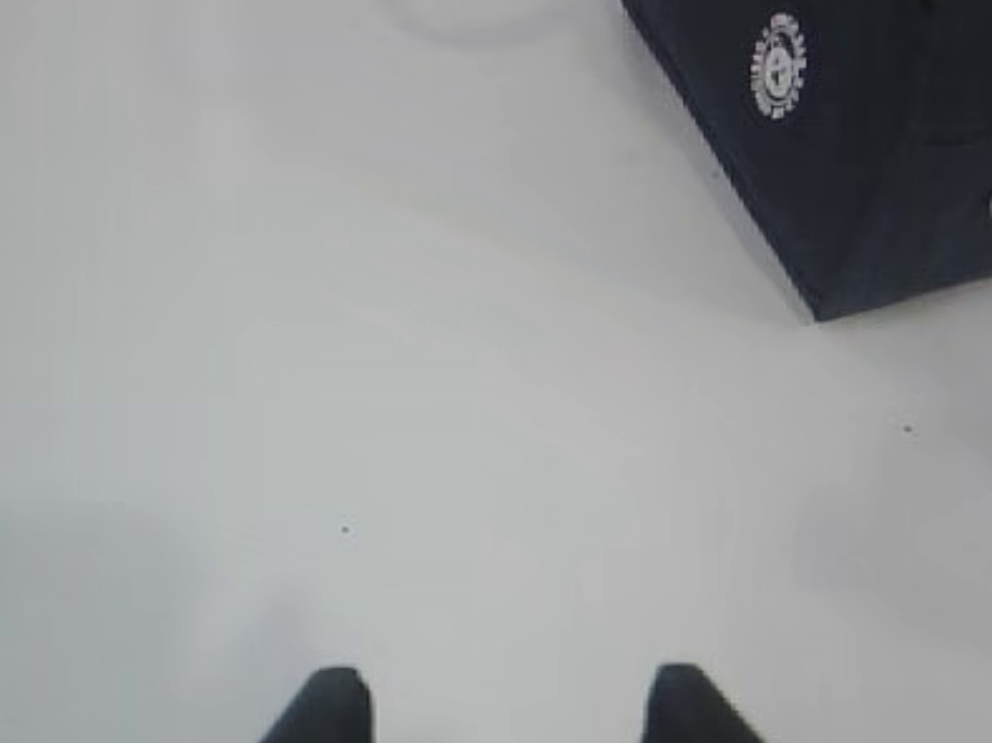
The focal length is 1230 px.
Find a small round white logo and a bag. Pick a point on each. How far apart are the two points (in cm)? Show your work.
Small round white logo: pixel (784, 48), depth: about 42.5 cm
Bag: pixel (912, 56), depth: about 36.7 cm
Gap in the image plane: about 3.1 cm
Depth gap = 42.5 - 36.7 = 5.8 cm
Distance = sqrt(gap in the image plane^2 + depth gap^2) = sqrt(3.1^2 + 5.8^2) = 6.6 cm
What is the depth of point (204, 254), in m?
0.514
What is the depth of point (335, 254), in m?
0.505
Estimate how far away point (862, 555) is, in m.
0.395
